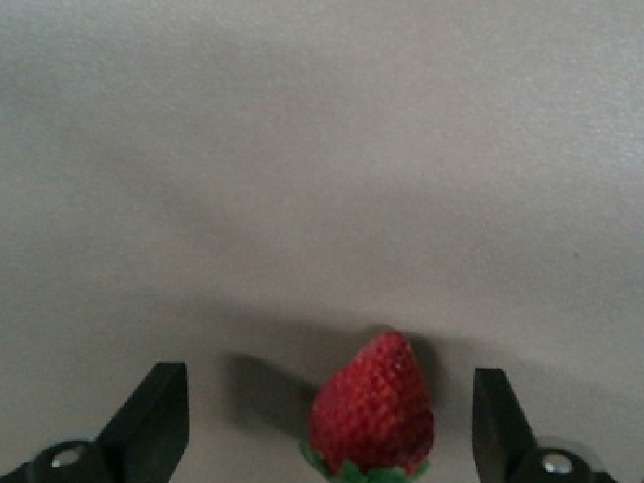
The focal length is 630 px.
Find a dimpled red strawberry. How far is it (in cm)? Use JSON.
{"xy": [369, 446], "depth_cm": 13.9}
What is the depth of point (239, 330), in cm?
15.9
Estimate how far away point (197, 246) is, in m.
0.16
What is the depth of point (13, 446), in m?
0.16
